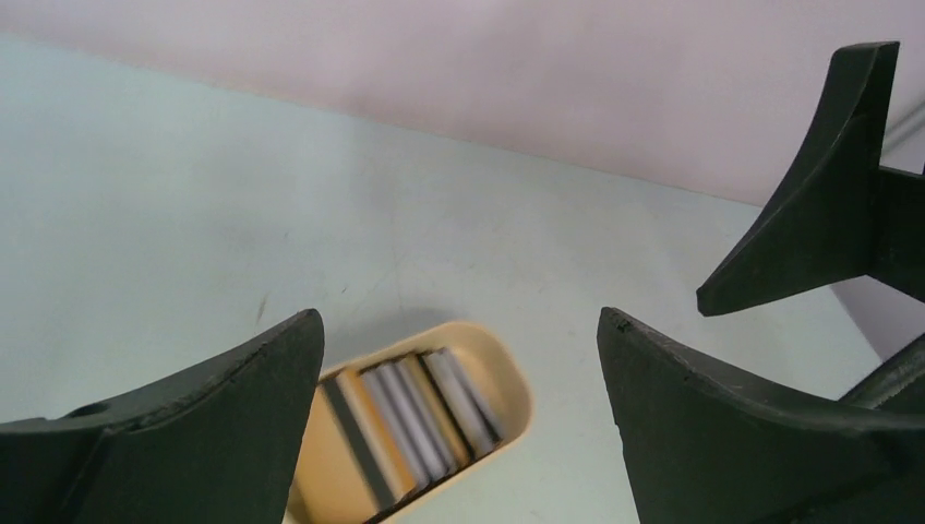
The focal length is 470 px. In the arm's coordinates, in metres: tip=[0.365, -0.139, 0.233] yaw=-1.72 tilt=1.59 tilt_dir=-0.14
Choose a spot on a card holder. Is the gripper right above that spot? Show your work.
Card holder: pixel (368, 475)
Spot straight below the gripper: (356, 479)
Gap right in the image ≈ 0.006 m
Gap up in the image ≈ 0.002 m
Image right, in the arm's axes = (cos(yaw), sin(yaw)) = (cos(-1.72), sin(-1.72)) = (-0.149, -0.989)
Image up, in the arm's axes = (-sin(yaw), cos(yaw)) = (0.989, -0.149)
Move = gap right × image right + gap up × image up = 0.006 × (-0.149, -0.989) + 0.002 × (0.989, -0.149) = (0.001, -0.006) m
Target = tip + move = (0.365, -0.139) + (0.001, -0.006) = (0.366, -0.145) m
Length of the move = √(0.001² + (-0.006)²) = 0.006 m
Lined up (within 0.02 m)? 0.006 < 0.02, so yes
